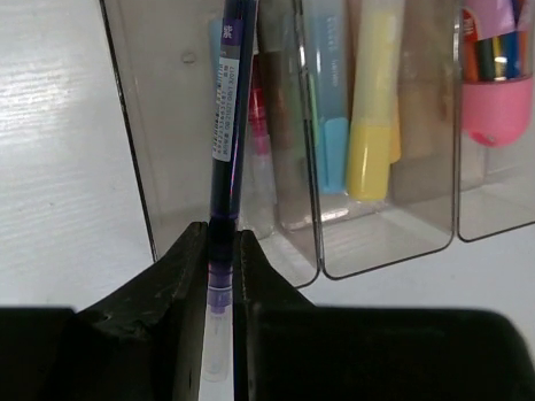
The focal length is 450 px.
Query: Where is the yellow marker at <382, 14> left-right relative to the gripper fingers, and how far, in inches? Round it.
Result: right by 3 in
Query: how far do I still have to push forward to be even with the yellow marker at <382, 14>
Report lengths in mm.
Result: approximately 130 mm
